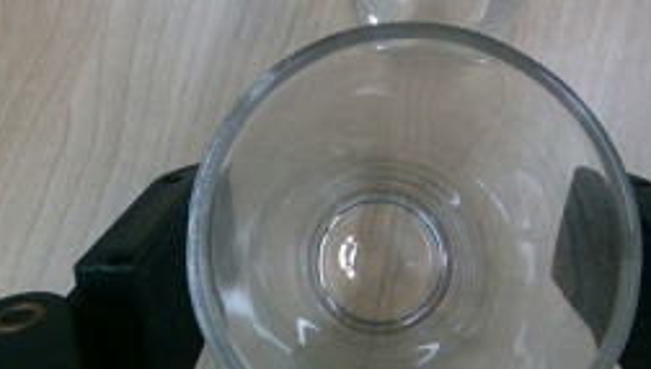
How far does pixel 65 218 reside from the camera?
7.59 inches

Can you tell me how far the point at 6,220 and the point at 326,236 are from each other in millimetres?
110

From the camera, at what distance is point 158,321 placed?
2.96 inches

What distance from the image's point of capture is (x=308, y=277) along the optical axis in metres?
0.174

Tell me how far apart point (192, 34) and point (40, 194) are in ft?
0.249

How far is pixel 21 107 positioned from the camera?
0.200 metres

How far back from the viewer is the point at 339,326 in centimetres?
17.5

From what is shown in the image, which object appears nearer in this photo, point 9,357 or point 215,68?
point 9,357

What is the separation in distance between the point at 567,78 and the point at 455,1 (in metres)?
0.047

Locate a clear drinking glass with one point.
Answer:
(414,249)

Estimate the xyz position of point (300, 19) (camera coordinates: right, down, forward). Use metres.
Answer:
(-0.009, -0.059, 0.200)

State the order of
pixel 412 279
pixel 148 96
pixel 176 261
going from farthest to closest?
1. pixel 148 96
2. pixel 412 279
3. pixel 176 261

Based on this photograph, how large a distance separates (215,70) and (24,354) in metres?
0.147

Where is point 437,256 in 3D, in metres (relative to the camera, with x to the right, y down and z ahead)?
(0.035, 0.023, 0.175)

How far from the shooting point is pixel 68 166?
19.5cm

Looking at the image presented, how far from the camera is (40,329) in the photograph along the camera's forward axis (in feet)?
0.223

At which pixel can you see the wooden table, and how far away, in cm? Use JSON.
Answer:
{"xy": [120, 29], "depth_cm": 20.2}

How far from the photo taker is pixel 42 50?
0.665 ft

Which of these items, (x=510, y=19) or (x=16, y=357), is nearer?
(x=16, y=357)
